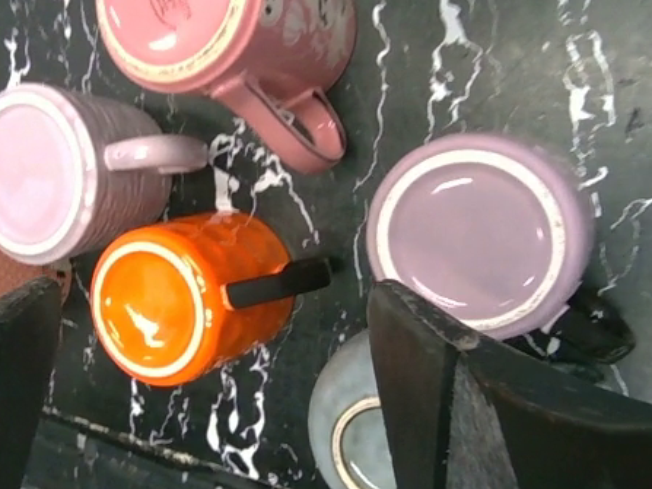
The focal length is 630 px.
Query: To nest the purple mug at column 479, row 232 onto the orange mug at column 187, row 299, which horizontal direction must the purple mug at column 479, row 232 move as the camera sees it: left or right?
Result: left
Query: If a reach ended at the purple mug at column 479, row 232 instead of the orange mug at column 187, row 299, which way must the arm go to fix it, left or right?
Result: left
